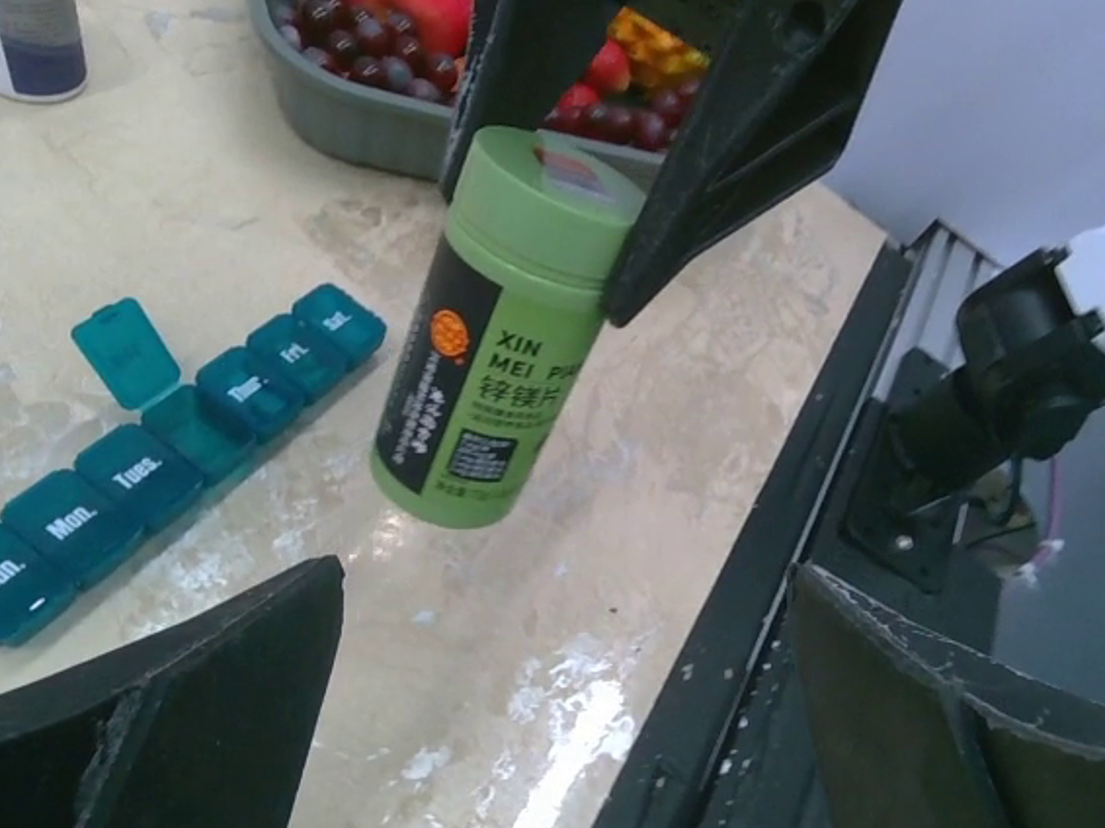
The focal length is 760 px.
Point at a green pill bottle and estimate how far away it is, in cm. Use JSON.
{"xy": [506, 325], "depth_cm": 18.9}
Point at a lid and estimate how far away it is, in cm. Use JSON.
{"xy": [537, 200], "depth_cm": 17.3}
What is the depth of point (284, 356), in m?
0.340
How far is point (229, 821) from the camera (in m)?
0.104
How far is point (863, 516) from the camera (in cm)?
45.3
